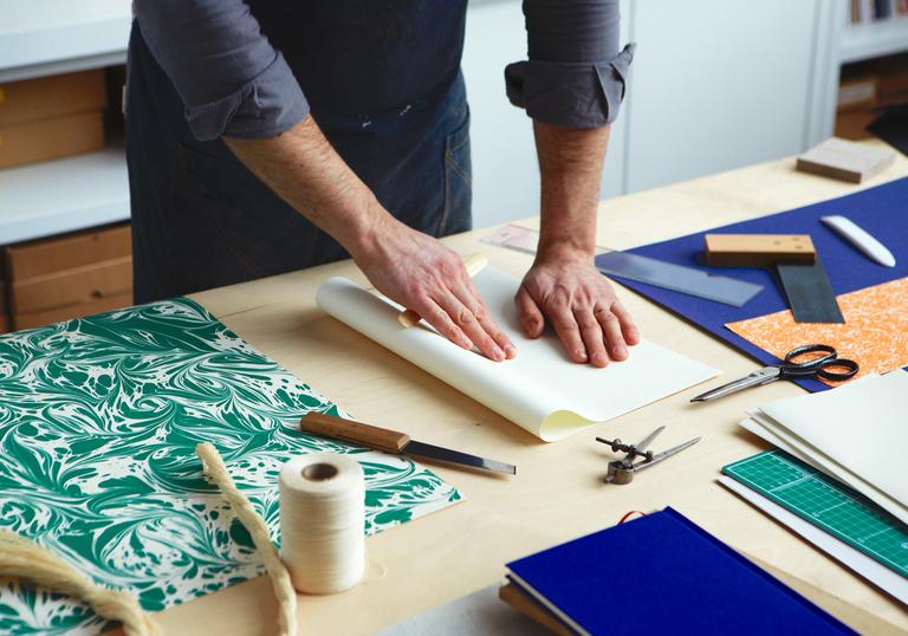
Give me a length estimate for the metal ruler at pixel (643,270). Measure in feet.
1.1
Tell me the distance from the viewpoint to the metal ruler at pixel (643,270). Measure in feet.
6.4
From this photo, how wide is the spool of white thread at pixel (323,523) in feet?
0.2
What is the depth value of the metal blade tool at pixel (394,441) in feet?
5.2
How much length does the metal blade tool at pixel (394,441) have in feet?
0.7
